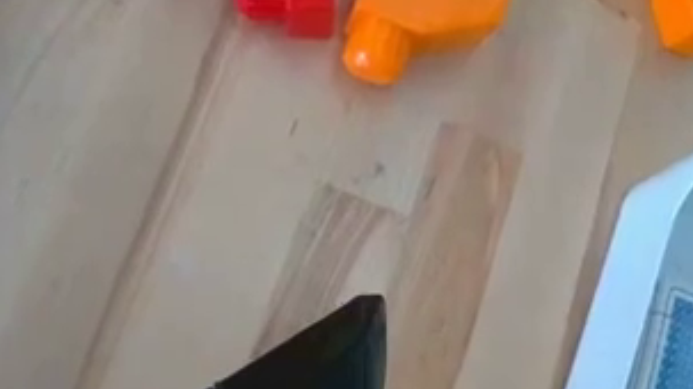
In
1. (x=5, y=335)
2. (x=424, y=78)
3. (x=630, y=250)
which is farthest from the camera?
(x=424, y=78)

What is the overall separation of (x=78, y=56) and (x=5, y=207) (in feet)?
0.21

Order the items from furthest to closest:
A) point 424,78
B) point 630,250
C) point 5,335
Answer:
point 424,78 > point 630,250 > point 5,335

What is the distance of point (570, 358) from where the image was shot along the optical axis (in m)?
0.33

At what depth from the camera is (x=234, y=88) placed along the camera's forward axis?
1.058ft

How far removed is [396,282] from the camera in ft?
1.06

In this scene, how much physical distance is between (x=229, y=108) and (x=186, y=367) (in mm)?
104

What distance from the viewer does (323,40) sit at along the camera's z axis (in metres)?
0.33

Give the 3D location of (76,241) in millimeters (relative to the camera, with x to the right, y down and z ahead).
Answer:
(-98, 18, 303)

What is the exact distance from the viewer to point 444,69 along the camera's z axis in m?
0.34

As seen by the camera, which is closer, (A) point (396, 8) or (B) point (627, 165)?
(A) point (396, 8)

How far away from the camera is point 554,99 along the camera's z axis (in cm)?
35.0

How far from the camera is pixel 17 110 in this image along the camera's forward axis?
1.006ft

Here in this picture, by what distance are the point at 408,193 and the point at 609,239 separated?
10.3 centimetres

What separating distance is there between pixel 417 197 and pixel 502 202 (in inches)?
1.60

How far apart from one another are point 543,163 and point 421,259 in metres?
0.08

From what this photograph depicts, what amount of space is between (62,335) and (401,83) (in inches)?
6.60

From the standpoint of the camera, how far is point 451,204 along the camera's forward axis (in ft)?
1.09

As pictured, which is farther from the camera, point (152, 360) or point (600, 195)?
point (600, 195)

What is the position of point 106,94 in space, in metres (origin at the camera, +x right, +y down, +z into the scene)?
(-0.091, -0.039, 0.313)

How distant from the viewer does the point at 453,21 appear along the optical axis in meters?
0.31

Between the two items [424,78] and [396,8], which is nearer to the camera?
[396,8]

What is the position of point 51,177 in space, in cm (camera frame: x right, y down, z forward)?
(-10.8, -0.7, 30.5)
